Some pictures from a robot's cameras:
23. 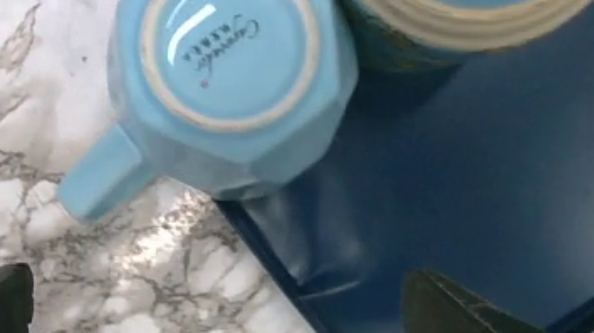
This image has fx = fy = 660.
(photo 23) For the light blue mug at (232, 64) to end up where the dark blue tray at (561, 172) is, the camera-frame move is 13.9 centimeters right, 2.5 centimeters down and 10.7 centimeters forward.
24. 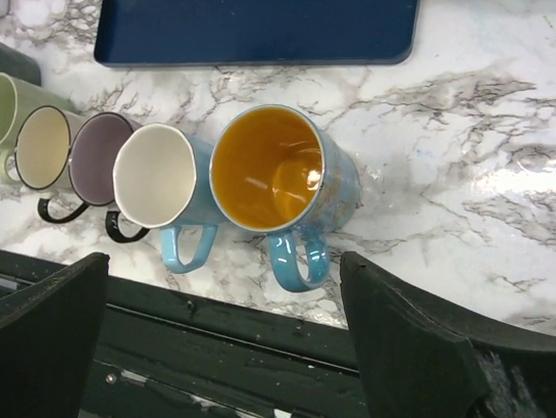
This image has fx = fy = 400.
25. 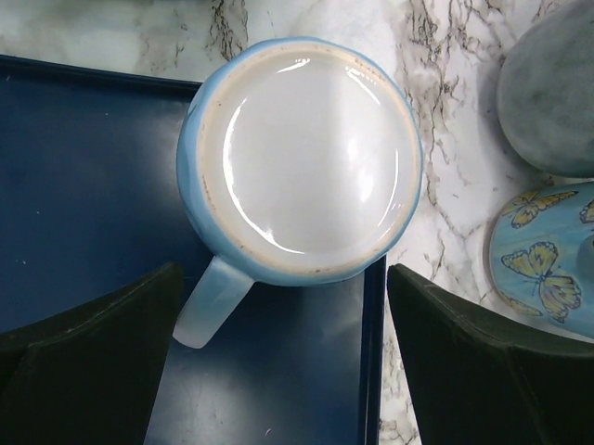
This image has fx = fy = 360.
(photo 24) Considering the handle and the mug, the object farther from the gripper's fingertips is the mug.
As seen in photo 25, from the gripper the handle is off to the left.
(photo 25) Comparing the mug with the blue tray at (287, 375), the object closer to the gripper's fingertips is the mug.
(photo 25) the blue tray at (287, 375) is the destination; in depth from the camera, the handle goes farther
